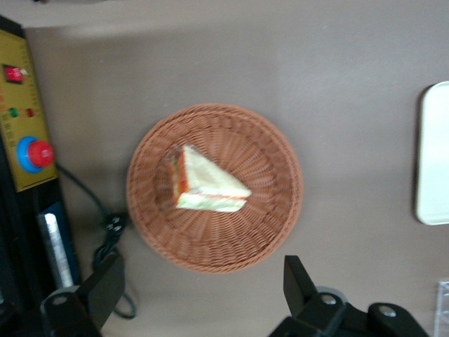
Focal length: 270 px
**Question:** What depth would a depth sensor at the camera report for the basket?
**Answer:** 51.5 cm.

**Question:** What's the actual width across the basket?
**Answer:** 29.5 cm.

